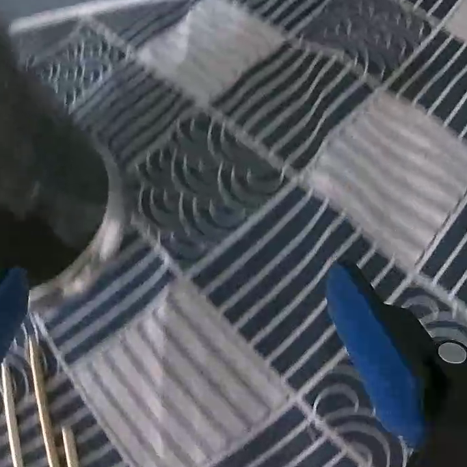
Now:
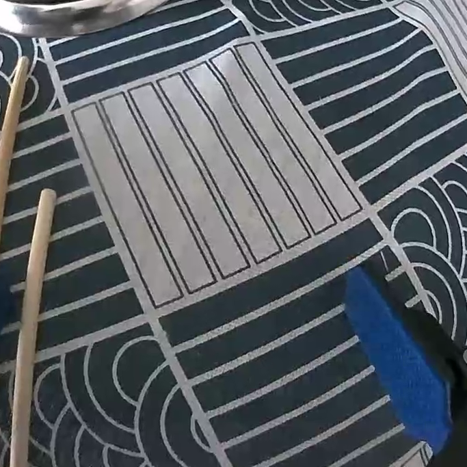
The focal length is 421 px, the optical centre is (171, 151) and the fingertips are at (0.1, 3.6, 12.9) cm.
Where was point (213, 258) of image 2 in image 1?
[186, 456]
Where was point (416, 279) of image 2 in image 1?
[338, 439]
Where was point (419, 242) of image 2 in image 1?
[340, 411]
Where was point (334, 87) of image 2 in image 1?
[257, 296]
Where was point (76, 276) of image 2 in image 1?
out of view
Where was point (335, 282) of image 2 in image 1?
[274, 456]
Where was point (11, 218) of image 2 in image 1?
[57, 452]
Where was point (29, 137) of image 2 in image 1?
[53, 396]
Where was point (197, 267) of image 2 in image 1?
[177, 464]
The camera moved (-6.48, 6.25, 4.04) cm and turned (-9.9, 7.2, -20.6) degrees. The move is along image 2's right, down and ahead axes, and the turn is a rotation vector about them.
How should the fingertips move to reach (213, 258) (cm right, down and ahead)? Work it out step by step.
In image 1: (186, 456)
Lens distortion: too large to triangulate
Estimated depth ≈ 11.7 cm
Right of the camera = (x - centre x) × depth / focal length = (213 - 171) × 11.7 / 421 = 1.2 cm
Down from the camera = (y - centre y) × depth / focal length = (258 - 151) × 11.7 / 421 = 3.0 cm
Offset = (right, down, depth) - fingertips = (1.2, 3.0, 11.7) - (0.1, 3.6, 12.9) = (1.1, -0.6, -1.2) cm
Between the fingers? yes
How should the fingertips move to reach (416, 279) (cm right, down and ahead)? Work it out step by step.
In image 1: (338, 439)
Lens distortion: too large to triangulate
Estimated depth ≈ 11.0 cm
Right of the camera ≈ 7.6 cm
Down from the camera ≈ 4.0 cm
Offset = (right, down, depth) - fingertips = (7.6, 4.0, 11.0) - (0.1, 3.6, 12.9) = (7.5, 0.4, -1.9) cm
Between the fingers? no
